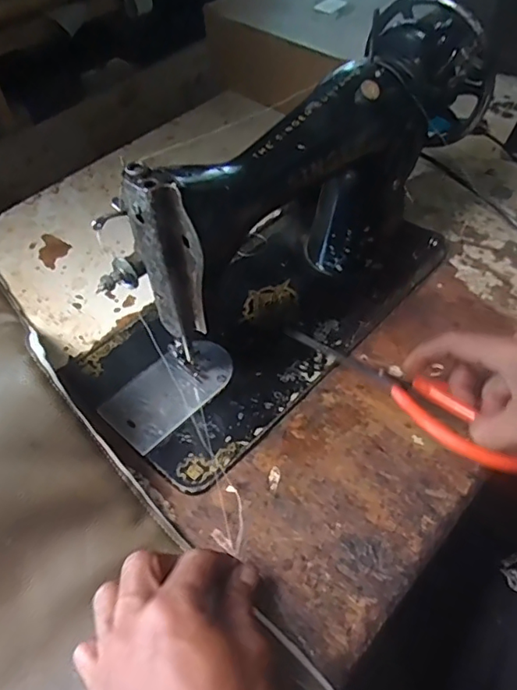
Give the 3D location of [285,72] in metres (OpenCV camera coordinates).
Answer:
(0.036, -0.358, 0.704)

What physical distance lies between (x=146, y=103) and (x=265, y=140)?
1.656ft

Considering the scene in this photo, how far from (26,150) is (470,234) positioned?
0.573 meters

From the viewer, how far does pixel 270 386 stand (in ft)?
1.509

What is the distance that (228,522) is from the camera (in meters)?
0.386

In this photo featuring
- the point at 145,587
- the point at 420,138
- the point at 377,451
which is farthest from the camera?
the point at 420,138

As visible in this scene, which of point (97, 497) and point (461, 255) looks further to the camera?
point (461, 255)

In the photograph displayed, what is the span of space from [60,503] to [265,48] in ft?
1.989

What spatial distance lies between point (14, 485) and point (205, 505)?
13.0cm

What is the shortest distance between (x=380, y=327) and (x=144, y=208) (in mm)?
256

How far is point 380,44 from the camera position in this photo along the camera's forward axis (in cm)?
48.9

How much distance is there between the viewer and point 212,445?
1.403ft

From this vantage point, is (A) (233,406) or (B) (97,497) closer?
(B) (97,497)

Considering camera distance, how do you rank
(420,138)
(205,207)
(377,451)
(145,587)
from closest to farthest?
(145,587)
(205,207)
(377,451)
(420,138)

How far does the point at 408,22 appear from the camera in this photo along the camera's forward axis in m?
0.470

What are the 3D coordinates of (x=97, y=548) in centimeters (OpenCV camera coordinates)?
(-10.7, 13.5, 35.9)

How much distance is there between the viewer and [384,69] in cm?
42.1

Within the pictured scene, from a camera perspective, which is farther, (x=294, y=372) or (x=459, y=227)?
(x=459, y=227)

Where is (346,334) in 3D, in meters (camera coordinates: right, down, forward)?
(0.082, -0.009, 0.496)

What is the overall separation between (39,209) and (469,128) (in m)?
0.475

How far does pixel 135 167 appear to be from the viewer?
0.335 m

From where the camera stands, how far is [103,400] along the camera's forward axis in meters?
0.459

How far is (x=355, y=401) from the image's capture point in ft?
1.466
